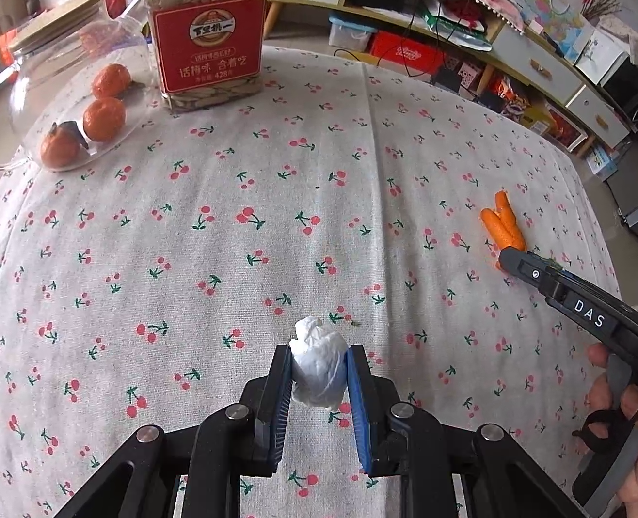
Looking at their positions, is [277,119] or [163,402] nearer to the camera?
[163,402]

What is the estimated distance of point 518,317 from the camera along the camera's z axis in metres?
0.194

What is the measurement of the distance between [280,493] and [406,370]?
3.93 inches

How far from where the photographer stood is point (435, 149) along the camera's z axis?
0.820 ft

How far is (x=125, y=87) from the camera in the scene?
20.8cm

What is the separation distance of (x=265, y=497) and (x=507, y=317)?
20.5 cm

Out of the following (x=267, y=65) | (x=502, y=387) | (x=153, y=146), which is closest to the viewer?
(x=502, y=387)

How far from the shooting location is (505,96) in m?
0.885

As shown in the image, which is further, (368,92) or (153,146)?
(368,92)

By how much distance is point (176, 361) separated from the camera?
0.137 meters

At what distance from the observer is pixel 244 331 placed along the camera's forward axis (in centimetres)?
15.1

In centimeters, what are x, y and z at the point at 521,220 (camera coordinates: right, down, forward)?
(19.7, -4.1, 24.0)

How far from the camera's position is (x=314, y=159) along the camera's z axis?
209 millimetres

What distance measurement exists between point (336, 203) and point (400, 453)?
0.522 feet

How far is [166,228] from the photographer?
16.7cm

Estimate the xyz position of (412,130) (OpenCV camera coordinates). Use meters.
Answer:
(0.088, -0.124, 0.254)

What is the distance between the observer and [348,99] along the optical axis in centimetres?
24.9

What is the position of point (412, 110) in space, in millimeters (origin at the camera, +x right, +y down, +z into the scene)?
(95, -155, 270)

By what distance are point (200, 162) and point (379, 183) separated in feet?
0.425

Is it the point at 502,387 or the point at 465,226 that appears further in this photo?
the point at 465,226

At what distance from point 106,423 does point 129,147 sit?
19.5 centimetres

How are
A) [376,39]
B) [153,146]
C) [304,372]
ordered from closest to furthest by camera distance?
1. [304,372]
2. [153,146]
3. [376,39]

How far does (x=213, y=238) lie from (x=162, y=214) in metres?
0.040
